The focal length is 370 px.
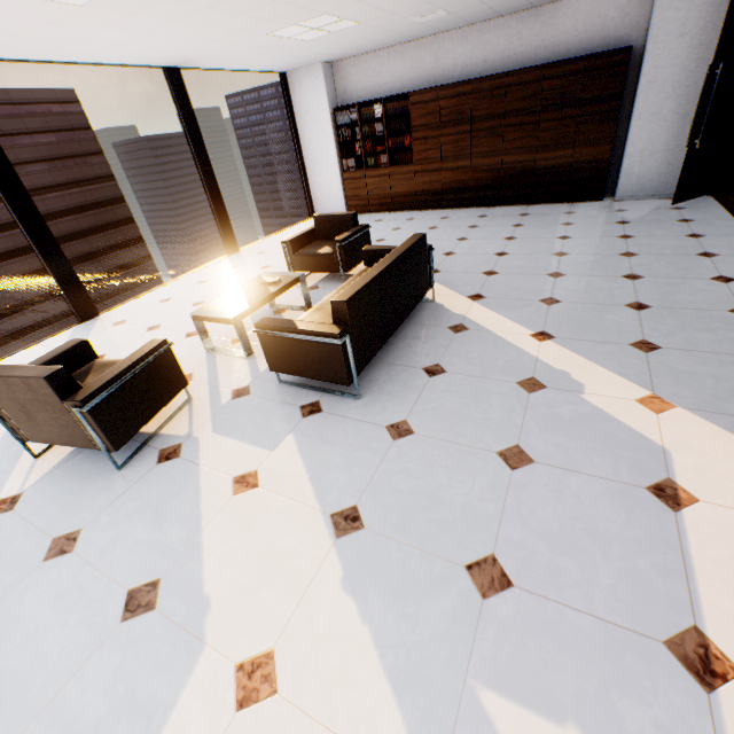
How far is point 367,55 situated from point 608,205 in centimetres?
563

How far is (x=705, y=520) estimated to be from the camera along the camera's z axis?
1735 mm

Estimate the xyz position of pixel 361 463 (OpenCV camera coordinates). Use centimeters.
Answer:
(-3, 61, 233)

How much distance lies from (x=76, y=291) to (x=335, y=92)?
677 centimetres

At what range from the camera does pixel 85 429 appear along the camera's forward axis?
2.43m

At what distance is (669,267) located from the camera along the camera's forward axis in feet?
13.3

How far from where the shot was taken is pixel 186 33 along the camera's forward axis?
4430 mm

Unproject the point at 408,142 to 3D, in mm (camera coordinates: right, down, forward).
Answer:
(886, -4744, 7766)

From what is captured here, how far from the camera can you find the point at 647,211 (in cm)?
588

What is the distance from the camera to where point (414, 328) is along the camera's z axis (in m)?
3.73

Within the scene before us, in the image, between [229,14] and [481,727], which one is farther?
[229,14]

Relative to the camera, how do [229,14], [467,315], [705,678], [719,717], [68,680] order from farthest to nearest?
1. [229,14]
2. [467,315]
3. [68,680]
4. [705,678]
5. [719,717]

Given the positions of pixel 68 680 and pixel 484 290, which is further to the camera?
pixel 484 290

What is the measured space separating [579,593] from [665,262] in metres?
4.24

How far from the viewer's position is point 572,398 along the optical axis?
2.55 metres

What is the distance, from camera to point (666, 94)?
5695 millimetres

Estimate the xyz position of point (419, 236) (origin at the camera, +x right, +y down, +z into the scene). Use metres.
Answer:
(0.52, -1.29, 3.63)

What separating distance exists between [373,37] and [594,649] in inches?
325

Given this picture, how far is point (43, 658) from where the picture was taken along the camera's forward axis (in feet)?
5.39

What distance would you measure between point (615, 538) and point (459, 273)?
145 inches

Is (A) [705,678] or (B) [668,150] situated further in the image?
(B) [668,150]

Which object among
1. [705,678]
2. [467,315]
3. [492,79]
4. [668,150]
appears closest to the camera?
[705,678]

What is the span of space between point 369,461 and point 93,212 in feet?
227
